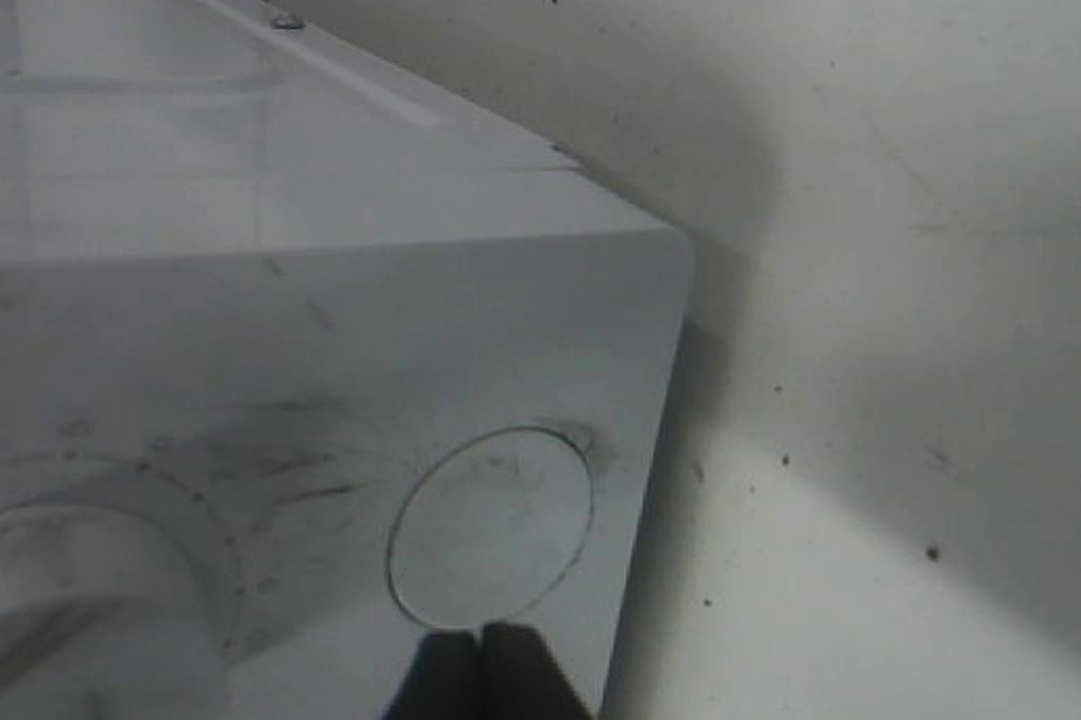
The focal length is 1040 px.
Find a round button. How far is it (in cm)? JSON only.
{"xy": [491, 524], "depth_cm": 15.7}
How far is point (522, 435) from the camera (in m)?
0.153
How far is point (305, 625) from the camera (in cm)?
14.8
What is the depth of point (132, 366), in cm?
12.0
